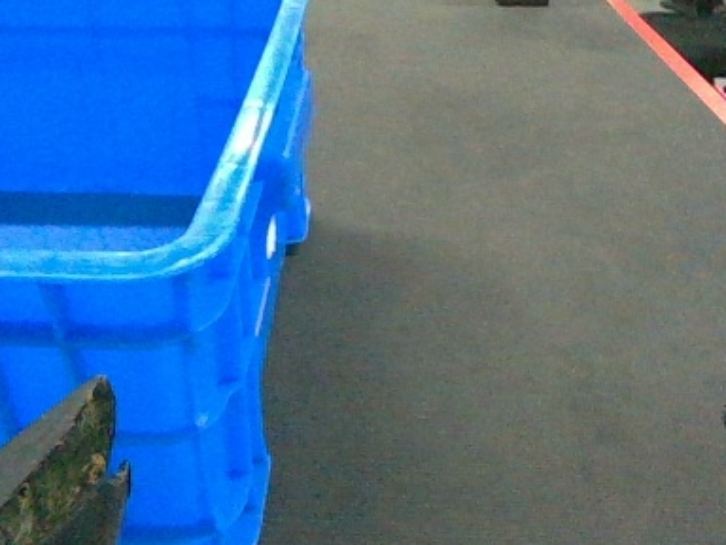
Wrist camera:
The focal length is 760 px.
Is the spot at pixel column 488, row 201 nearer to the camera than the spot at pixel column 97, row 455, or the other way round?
the spot at pixel column 97, row 455

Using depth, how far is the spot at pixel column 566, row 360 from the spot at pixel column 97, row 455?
about 0.368 m

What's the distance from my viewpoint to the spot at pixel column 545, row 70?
about 0.860 m

